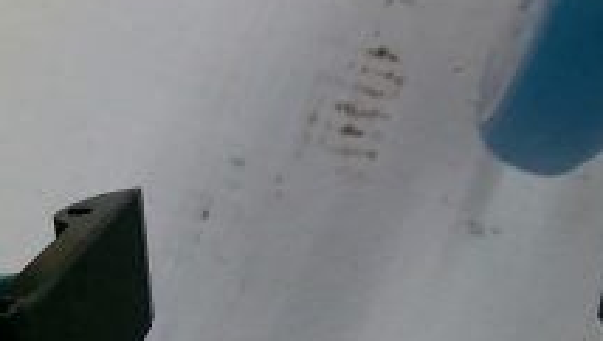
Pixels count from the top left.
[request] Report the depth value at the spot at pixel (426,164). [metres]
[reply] 0.313
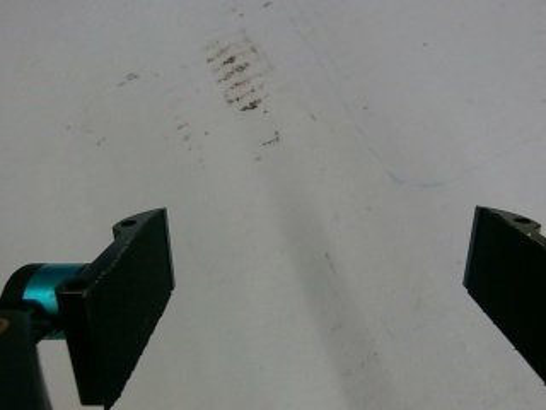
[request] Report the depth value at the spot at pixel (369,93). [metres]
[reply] 0.274
